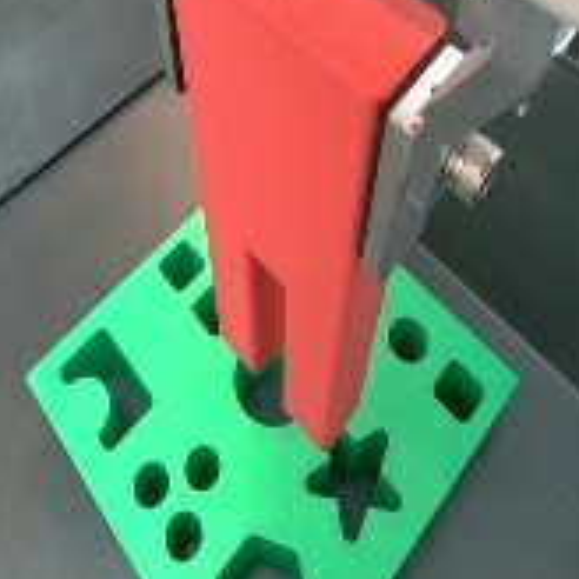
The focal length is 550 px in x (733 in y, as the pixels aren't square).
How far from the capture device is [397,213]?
4.48 inches

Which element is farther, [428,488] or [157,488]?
[157,488]

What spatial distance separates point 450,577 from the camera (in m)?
0.351

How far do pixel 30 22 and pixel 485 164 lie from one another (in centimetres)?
51.2

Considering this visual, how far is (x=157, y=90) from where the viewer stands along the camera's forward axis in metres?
0.543

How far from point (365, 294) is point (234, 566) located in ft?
0.693

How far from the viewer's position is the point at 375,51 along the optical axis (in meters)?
0.103

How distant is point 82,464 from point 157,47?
1.156 feet

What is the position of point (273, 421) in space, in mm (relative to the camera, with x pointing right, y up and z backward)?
(-12, -70, -391)

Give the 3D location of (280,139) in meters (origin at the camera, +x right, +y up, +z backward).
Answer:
(-0.002, 0.026, -0.127)

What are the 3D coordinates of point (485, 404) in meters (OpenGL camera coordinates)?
(0.119, -0.052, -0.347)

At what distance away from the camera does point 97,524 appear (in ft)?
1.191

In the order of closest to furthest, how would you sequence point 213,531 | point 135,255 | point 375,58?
point 375,58 < point 213,531 < point 135,255

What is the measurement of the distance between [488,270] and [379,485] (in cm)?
16.1

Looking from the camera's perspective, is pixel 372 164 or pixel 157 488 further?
pixel 157 488

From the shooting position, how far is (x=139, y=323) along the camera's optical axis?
371mm

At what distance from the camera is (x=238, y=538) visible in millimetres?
312

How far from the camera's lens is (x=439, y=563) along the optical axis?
0.354 metres

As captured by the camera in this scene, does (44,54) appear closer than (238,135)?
No

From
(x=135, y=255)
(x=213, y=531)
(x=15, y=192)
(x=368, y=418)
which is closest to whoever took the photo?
(x=213, y=531)

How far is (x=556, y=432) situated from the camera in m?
0.392

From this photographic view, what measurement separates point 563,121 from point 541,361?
13.5 centimetres

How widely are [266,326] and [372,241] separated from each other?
0.322 feet
